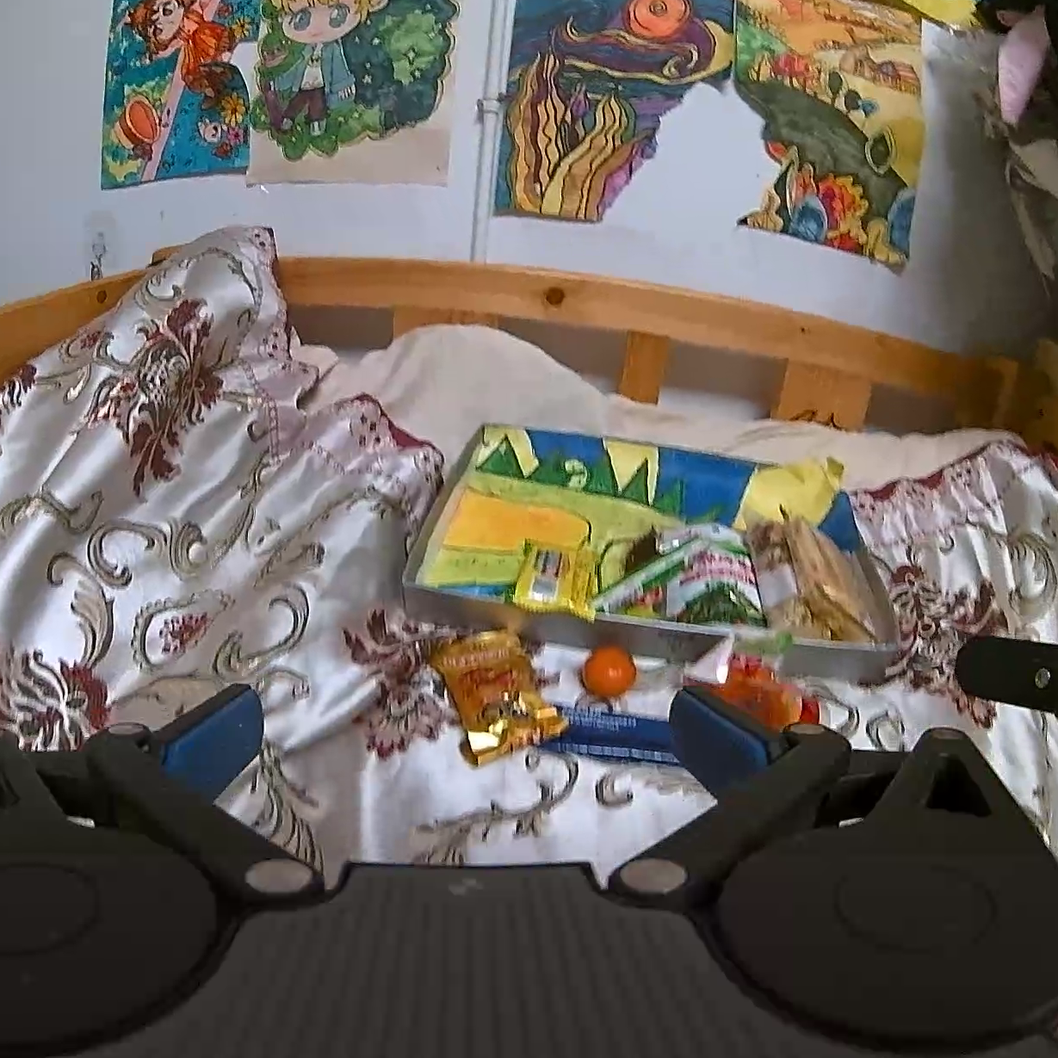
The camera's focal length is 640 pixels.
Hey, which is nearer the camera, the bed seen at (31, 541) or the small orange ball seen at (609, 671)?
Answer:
bed
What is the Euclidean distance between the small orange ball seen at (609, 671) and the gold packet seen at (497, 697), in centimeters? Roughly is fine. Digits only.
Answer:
7
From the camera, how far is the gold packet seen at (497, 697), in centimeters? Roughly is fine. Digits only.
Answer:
36
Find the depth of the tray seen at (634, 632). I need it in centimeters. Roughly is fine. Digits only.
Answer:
40
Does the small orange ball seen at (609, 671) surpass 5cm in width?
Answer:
No.
